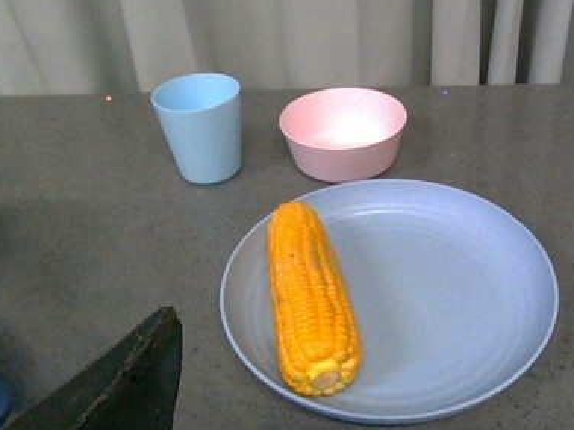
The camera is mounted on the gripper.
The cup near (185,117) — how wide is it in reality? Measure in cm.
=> 6.4
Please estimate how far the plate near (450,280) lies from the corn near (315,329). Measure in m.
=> 0.124
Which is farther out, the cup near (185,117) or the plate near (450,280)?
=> cup
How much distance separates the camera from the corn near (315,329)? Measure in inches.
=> 13.4
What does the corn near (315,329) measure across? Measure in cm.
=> 4.5
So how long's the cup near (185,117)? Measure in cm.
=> 10.1
